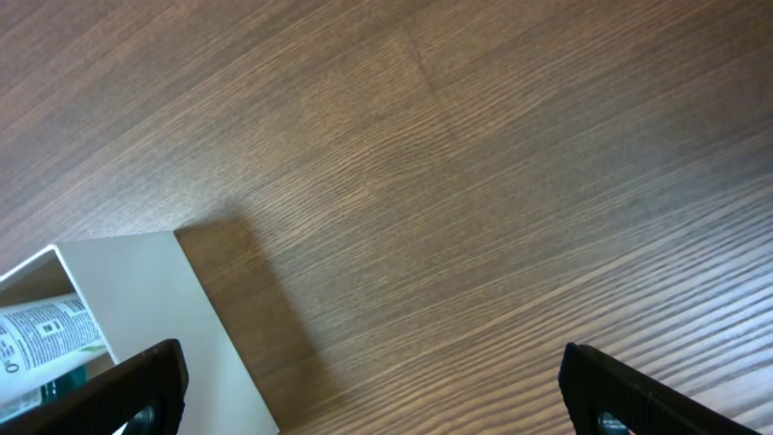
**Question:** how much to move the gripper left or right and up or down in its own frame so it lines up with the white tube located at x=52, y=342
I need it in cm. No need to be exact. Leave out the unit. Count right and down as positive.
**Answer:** (-21, 10)

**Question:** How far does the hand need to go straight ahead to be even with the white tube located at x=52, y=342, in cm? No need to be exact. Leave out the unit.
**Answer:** 11

